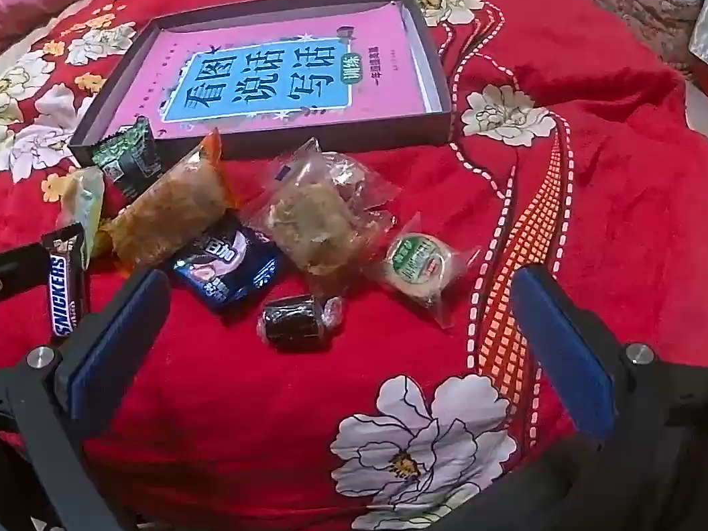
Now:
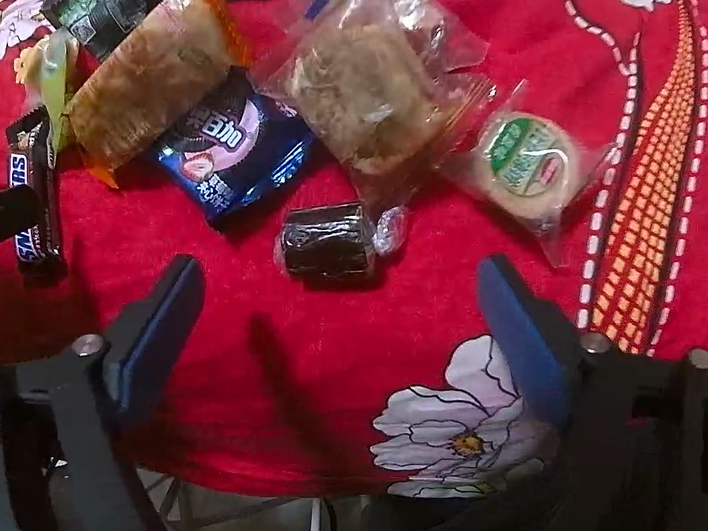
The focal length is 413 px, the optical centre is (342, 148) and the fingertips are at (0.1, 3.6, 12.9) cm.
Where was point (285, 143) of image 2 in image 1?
[263, 259]
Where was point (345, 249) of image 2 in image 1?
[303, 321]
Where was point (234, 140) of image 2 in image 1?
[229, 256]
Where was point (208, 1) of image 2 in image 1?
[213, 164]
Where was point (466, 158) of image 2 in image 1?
[380, 263]
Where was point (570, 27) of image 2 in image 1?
[460, 170]
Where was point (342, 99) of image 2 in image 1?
[299, 230]
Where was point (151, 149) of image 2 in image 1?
[169, 260]
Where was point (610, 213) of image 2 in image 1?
[486, 292]
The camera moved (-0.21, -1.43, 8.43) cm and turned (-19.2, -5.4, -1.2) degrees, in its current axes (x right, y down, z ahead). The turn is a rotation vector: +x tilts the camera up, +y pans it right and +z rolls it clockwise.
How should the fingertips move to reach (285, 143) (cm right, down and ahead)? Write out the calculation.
Same point in image 1: (263, 259)
Lens distortion: too large to triangulate
Depth by eye ≈ 15.5 cm
Right of the camera = (x - centre x) · depth / focal length = (285 - 342) · 15.5 / 413 = -2.1 cm
Down from the camera = (y - centre y) · depth / focal length = (143 - 148) · 15.5 / 413 = -0.2 cm
From the fingertips = (right, down, depth) - fingertips = (-2.1, -0.2, 15.5) - (0.1, 3.6, 12.9) = (-2.2, -3.8, 2.6) cm
Would closing now pinch that exact spot? no
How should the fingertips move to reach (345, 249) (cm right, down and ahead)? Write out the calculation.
Same point in image 1: (303, 321)
Lens distortion: too large to triangulate
Depth by eye ≈ 12.8 cm
Right of the camera = (x - centre x) · depth / focal length = (345 - 342) · 12.8 / 413 = 0.1 cm
Down from the camera = (y - centre y) · depth / focal length = (249 - 148) · 12.8 / 413 = 3.1 cm
From the fingertips = (right, down, depth) - fingertips = (0.1, 3.1, 12.8) - (0.1, 3.6, 12.9) = (0.0, -0.5, -0.1) cm
Would closing now pinch that exact spot? yes
